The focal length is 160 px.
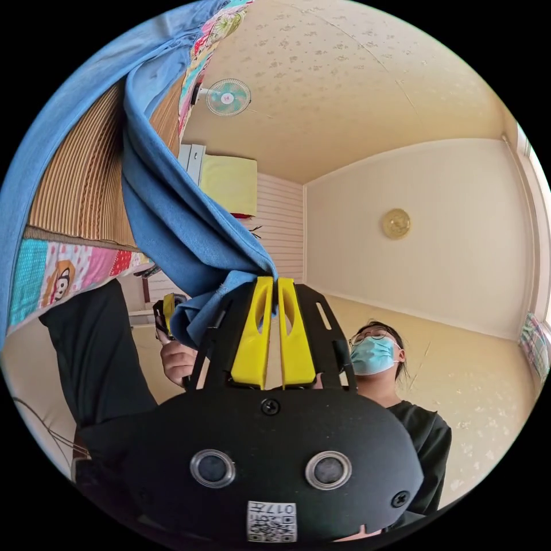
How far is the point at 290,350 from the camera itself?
0.236 feet

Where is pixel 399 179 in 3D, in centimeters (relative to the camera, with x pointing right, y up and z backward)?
(168.8, 141.3, -160.3)

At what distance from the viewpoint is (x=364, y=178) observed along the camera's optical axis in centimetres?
205.2

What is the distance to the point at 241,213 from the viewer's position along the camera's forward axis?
88.42 inches

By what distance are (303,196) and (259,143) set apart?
1.597m

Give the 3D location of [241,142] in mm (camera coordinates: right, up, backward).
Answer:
(-503, 1918, -1707)

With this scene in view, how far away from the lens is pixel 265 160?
2227 millimetres

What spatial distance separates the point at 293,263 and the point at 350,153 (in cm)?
226.2

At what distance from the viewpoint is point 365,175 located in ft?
6.629

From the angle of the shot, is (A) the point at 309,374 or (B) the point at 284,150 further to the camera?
(B) the point at 284,150

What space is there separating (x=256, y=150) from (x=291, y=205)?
4.287 feet

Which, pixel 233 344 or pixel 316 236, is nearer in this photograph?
pixel 233 344

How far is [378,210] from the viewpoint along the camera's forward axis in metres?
2.010

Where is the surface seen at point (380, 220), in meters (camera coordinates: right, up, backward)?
(1.509, 0.912, -2.023)

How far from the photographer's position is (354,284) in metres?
2.571

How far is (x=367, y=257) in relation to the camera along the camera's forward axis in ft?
7.585

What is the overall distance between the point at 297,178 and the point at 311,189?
387 millimetres

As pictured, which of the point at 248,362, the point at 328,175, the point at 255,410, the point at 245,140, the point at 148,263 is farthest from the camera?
the point at 328,175

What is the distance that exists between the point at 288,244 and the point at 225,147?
6.735 feet

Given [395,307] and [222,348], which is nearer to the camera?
[222,348]

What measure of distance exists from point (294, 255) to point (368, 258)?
146.2 cm

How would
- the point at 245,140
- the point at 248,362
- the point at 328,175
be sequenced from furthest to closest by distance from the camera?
1. the point at 328,175
2. the point at 245,140
3. the point at 248,362

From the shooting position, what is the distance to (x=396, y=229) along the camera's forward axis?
6.057ft
